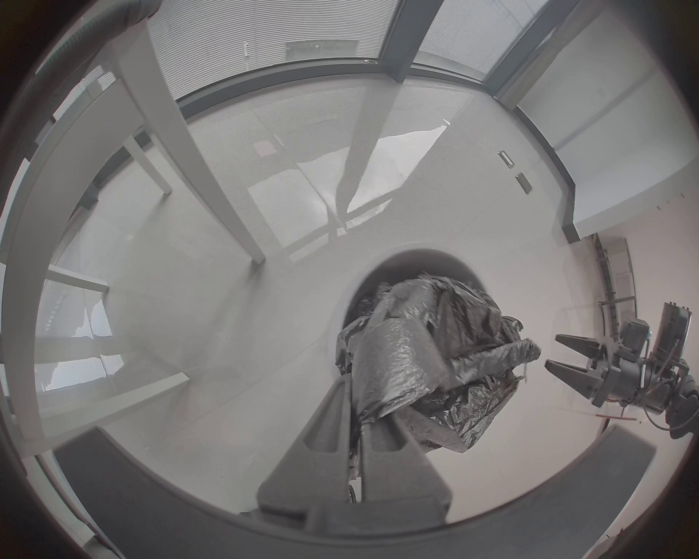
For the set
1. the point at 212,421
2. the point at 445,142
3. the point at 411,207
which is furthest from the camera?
the point at 445,142

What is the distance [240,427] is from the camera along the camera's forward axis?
314mm

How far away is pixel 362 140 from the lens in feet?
1.74

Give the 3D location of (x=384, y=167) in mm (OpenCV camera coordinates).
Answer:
(111, -349, 523)

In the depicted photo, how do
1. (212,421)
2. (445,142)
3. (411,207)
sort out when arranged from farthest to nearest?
(445,142)
(411,207)
(212,421)

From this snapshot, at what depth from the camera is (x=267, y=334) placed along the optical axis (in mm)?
371

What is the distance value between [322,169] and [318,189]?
2.82 inches

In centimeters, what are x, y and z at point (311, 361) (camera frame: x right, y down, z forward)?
(-7.9, 17.2, 37.9)

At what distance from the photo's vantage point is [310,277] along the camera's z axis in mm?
414

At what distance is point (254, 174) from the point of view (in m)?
0.43

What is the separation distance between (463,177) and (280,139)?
664 mm

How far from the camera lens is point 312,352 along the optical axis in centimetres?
38.3

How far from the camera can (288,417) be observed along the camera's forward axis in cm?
34.3

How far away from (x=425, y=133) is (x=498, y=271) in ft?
2.00

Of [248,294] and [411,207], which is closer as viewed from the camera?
[248,294]

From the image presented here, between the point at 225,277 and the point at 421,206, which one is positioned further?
the point at 421,206

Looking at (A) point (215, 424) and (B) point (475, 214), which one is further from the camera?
(B) point (475, 214)

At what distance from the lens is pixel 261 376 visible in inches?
13.80

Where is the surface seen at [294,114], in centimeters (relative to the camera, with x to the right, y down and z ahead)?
(-18.6, -56.9, 50.1)

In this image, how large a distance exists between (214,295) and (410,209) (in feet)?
1.80

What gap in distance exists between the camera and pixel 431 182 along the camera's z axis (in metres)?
0.55

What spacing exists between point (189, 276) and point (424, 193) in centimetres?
68.1

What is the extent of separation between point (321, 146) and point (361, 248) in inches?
13.65
